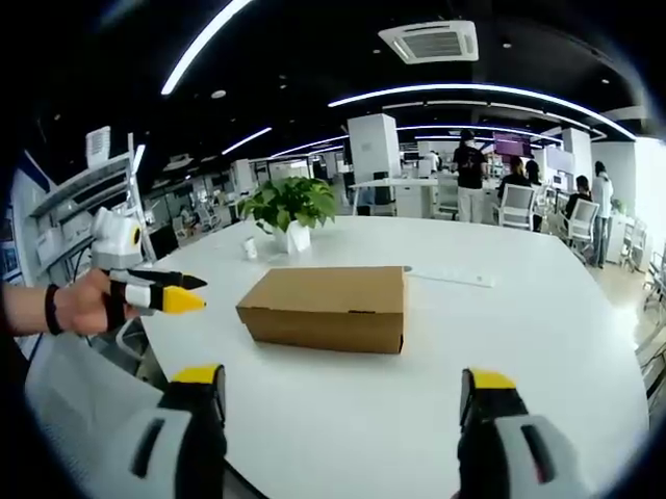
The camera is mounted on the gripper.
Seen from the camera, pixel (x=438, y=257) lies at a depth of 65.2 cm.
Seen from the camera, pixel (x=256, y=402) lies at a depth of 27.2 cm.
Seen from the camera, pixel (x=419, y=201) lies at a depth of 301.7 cm.
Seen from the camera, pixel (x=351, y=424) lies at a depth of 23.4 cm.
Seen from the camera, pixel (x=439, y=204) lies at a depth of 291.8 cm.
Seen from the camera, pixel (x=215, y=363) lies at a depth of 35.1 cm.
